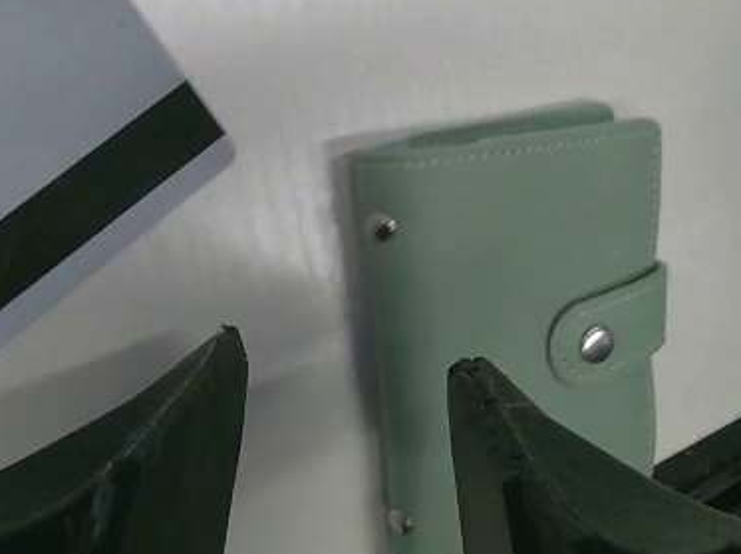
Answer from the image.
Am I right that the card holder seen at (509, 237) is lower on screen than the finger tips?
No.
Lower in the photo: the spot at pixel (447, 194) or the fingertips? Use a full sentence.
The fingertips are lower in the photo.
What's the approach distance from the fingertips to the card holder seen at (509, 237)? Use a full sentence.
Counting only the direction the gripper points, the card holder seen at (509, 237) is ahead of the jaw tips by 39 millimetres.
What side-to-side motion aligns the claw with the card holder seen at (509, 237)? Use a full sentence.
Measured sideways from the fingers, the position of the card holder seen at (509, 237) is 36 millimetres to the right.
